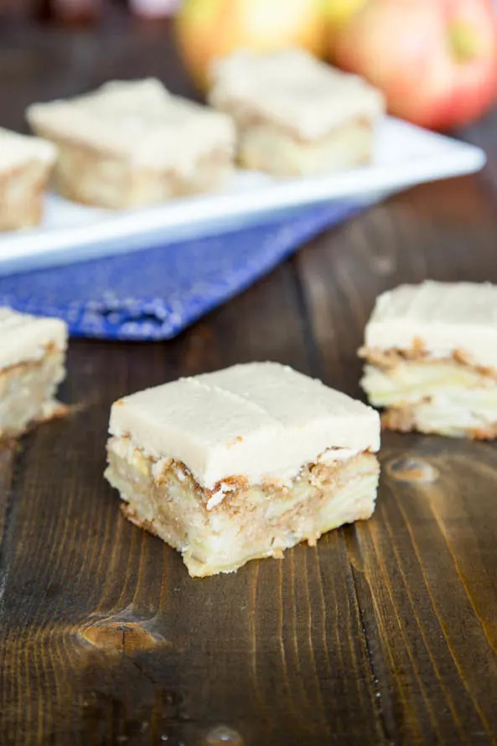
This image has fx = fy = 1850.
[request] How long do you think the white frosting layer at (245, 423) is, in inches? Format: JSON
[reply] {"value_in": 2.5}
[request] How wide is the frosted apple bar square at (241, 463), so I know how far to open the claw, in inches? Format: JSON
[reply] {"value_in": 1.8}
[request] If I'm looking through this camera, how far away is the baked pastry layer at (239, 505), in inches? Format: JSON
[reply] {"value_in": 16.8}
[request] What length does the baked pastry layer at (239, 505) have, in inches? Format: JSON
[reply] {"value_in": 2.3}
